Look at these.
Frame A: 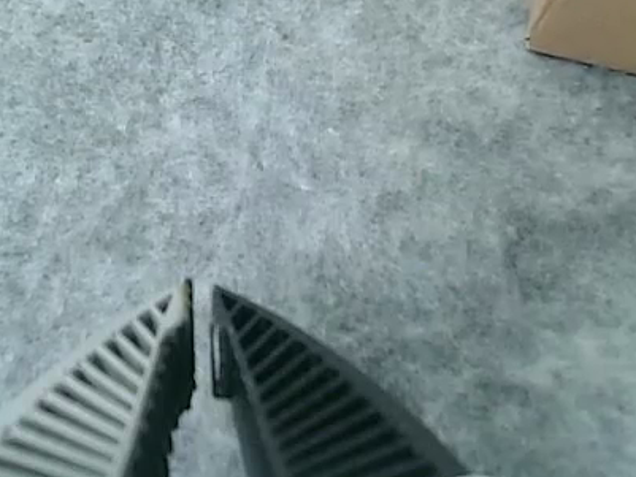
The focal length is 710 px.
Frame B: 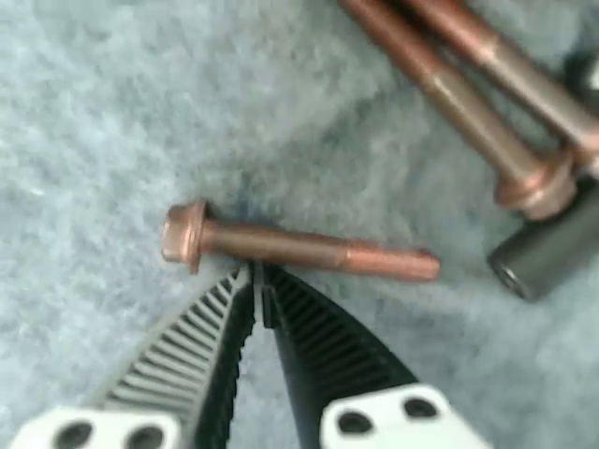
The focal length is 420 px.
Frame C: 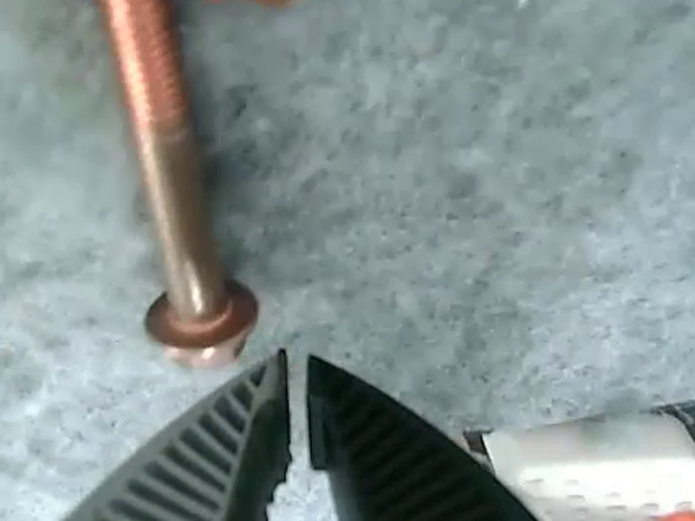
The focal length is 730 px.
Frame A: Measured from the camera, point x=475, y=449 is 17.3 cm away.
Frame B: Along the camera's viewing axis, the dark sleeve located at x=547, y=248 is 13.2 cm out.
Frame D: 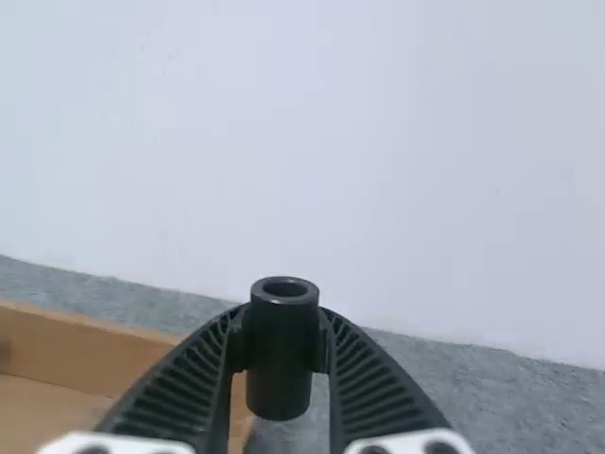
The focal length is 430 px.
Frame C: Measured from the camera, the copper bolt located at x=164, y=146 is 11.5 cm away.
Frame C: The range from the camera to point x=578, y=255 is 15.2 cm.
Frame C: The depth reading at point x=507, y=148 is 13.0 cm.
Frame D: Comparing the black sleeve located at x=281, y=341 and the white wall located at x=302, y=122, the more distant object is the white wall.
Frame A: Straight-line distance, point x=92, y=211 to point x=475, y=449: 11.3 cm.
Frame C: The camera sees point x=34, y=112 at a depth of 11.5 cm.
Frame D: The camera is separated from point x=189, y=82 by 31.0 cm.
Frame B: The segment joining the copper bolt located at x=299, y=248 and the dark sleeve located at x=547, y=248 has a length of 7.7 cm.
